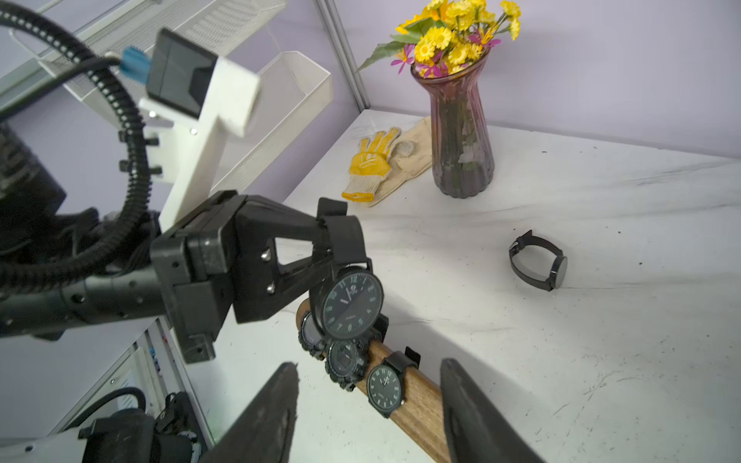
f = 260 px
does the gripper need to shift left to line up with the wooden stand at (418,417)
Answer: Nope
does the gripper need to shift right to line up with the watch at (526,240)
Answer: Yep
how much further forward from fingertips to the wooden stand
Answer: 84 mm
Robot self-check: advance 400 mm in gripper direction; still short of the watch at (526,240)?
Answer: Nope
